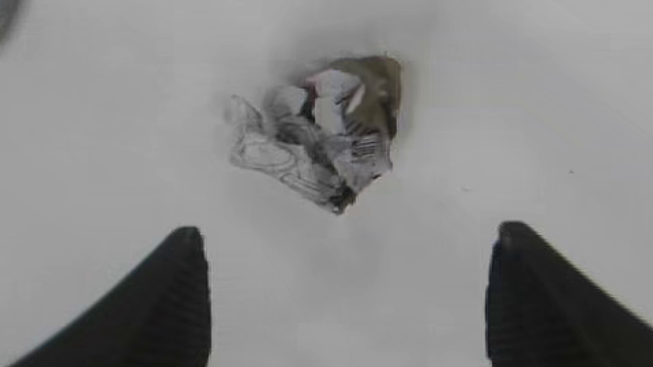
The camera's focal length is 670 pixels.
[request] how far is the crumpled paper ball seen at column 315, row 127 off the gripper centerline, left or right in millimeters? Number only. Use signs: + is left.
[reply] +7
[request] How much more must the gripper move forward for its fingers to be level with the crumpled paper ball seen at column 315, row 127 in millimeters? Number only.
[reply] 64
